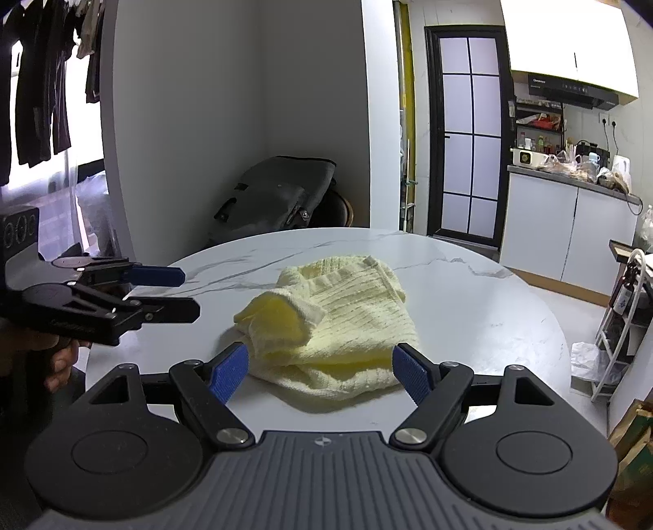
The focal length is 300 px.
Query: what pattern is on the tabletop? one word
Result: marbled
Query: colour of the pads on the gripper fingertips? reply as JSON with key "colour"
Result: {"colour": "blue"}
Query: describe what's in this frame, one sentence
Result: A gripper with two black jaws faces a crumpled pale yellow cloth on a round white table, with another handheld gripper at the left and a kitchen area behind.
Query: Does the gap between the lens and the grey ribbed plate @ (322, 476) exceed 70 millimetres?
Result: no
